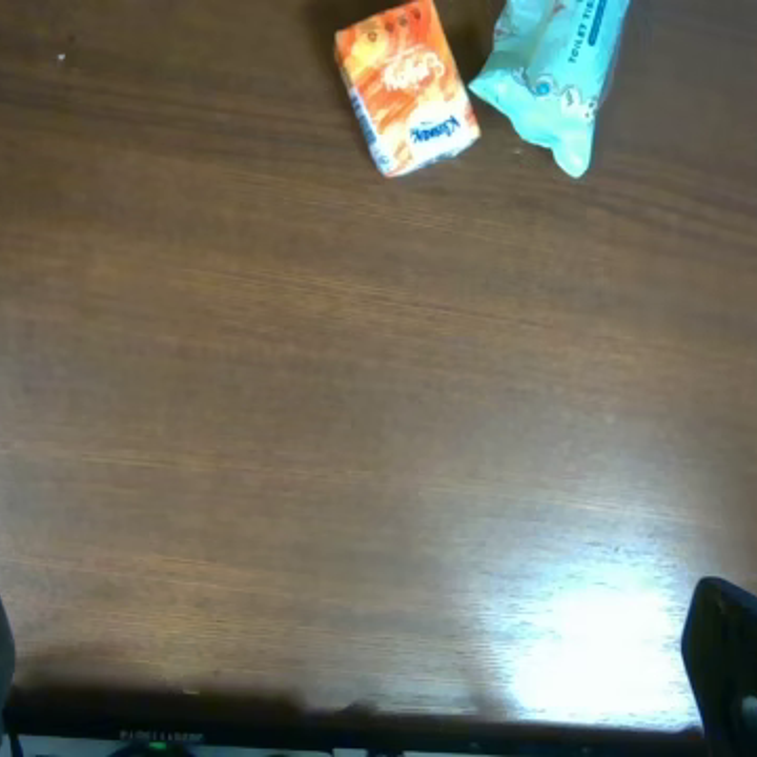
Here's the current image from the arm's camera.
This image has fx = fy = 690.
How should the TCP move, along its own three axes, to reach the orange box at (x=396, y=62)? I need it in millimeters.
right by 22 millimetres, up by 65 millimetres, forward by 306 millimetres
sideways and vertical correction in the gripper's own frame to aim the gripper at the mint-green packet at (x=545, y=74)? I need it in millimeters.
right by 96 millimetres, up by 60 millimetres
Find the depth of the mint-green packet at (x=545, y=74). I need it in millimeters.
approx. 338 millimetres
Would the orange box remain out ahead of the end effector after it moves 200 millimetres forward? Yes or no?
yes
